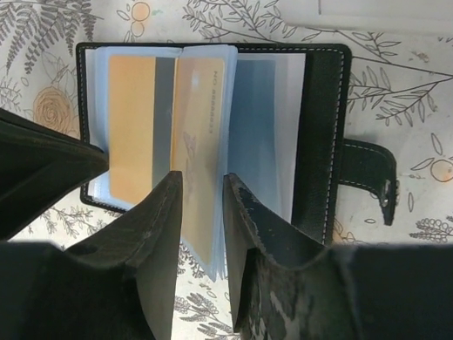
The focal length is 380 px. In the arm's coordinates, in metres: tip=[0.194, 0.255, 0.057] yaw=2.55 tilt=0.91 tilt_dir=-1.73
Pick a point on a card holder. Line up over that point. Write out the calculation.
Card holder: pixel (334, 161)
Going straight down, the gripper lands at: (212, 177)
Offset right in the image ≈ 0.042 m
Offset up in the image ≈ 0.003 m
Image right, in the arm's axes = (cos(yaw), sin(yaw)) = (cos(2.55), sin(2.55)) = (-0.830, 0.558)
Image up, in the arm's axes = (-sin(yaw), cos(yaw)) = (-0.558, -0.830)
Move = offset right · image right + offset up · image up = 0.042 · (-0.830, 0.558) + 0.003 · (-0.558, -0.830) = (-0.037, 0.021) m
Target = tip + move = (0.194, 0.255) + (-0.037, 0.021) = (0.157, 0.276) m
Length of the move = √((-0.037)² + 0.021²) = 0.043 m
Lined up to begin with (within 0.02 m)? 0.043 ≥ 0.02, so no
